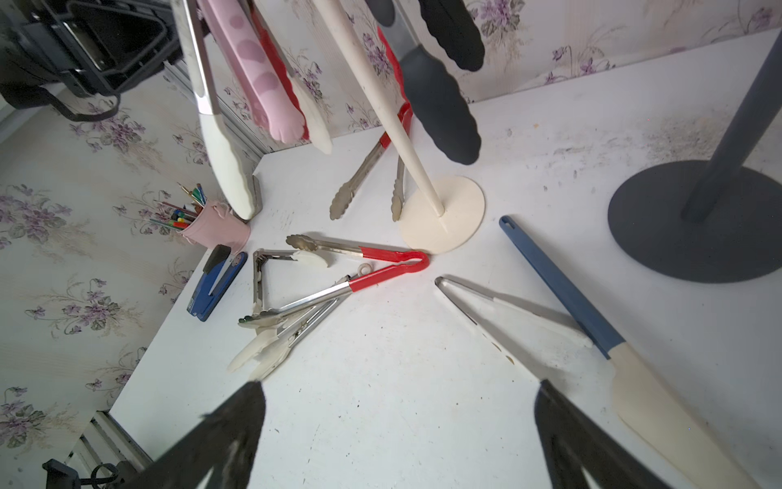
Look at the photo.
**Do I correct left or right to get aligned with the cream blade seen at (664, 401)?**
For the cream blade seen at (664, 401), it's right.

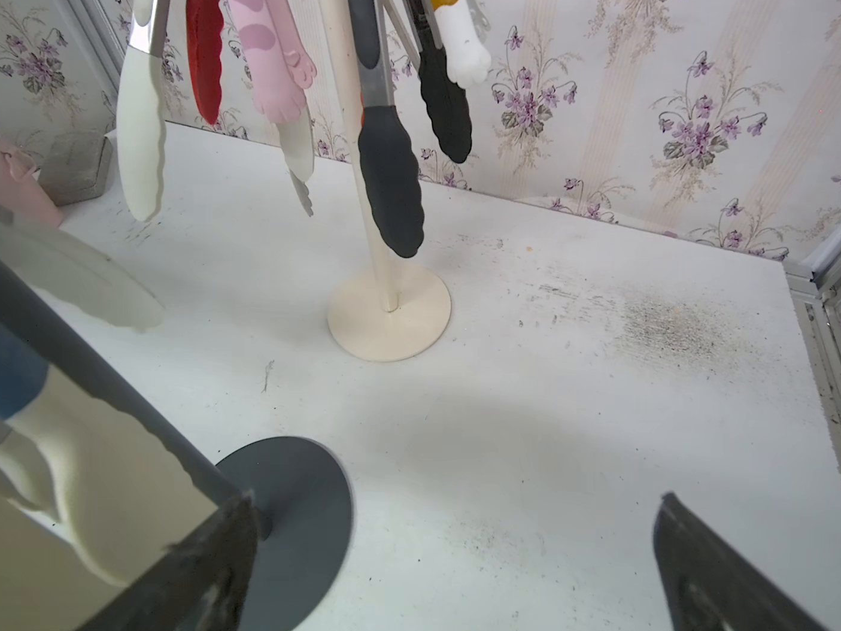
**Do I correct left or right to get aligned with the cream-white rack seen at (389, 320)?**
For the cream-white rack seen at (389, 320), it's left.

